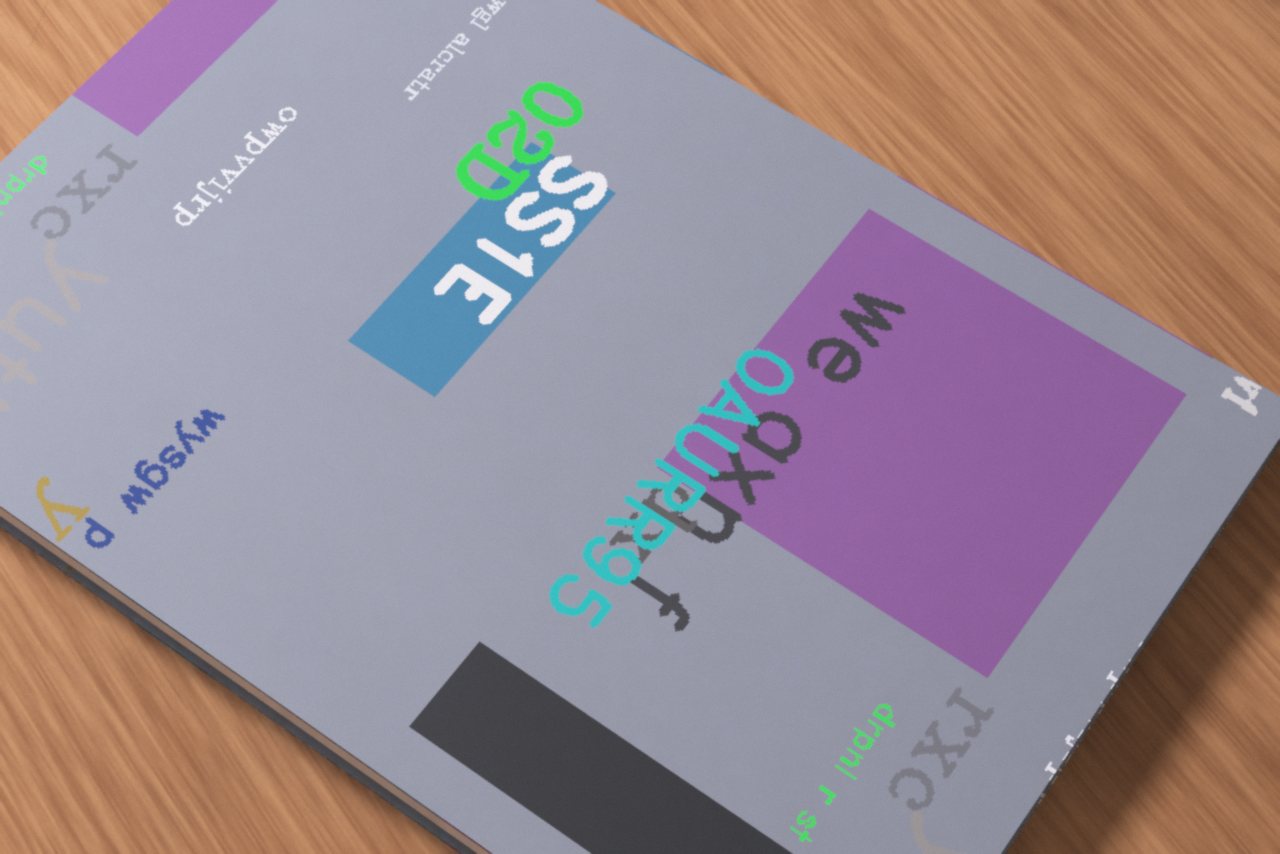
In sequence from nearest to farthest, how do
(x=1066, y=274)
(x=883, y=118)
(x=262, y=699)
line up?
(x=262, y=699) → (x=1066, y=274) → (x=883, y=118)

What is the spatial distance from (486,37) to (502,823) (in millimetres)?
161

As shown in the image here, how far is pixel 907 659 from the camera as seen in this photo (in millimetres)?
405

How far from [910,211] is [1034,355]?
0.037 metres

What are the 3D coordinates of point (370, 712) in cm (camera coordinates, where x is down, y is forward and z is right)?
(4.7, 39.8, -4.4)

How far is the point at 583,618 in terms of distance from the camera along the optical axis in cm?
40.7

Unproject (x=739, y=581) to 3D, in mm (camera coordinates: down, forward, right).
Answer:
(26, 411, 17)

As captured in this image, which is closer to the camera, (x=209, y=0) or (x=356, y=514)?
(x=356, y=514)

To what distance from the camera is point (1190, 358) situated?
0.436m

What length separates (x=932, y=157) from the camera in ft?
1.547

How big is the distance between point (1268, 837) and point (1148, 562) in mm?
50

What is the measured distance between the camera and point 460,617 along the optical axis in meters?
0.407

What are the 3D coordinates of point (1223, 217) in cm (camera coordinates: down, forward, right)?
(-4.1, 46.6, 11.3)

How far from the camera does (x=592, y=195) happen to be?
450 mm

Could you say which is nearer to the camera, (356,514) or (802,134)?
(356,514)

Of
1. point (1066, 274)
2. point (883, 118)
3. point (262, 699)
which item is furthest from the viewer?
point (883, 118)

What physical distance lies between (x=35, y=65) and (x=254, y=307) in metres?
0.082

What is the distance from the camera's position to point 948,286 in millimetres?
442

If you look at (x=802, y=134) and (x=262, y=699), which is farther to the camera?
(x=802, y=134)

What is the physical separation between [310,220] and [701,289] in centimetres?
7.4

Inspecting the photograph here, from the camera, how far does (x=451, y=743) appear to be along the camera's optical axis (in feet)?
1.297

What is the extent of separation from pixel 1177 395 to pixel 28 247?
21.0 centimetres

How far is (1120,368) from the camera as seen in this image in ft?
1.426
